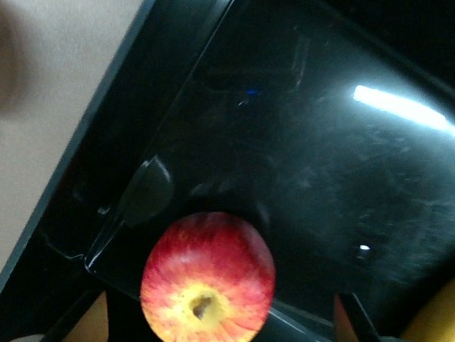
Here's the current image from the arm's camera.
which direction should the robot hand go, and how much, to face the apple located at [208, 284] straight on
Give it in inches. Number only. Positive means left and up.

+0.3, +0.2

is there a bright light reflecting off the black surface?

yes, there's a bright white reflection on it.

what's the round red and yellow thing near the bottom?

an apple

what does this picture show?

a red and yellow apple by a shiny black tray on a beige surface, with part of something yellow at the right edge.

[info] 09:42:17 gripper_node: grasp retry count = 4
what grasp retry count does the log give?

4 retries

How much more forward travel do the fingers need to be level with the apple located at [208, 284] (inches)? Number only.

0.8

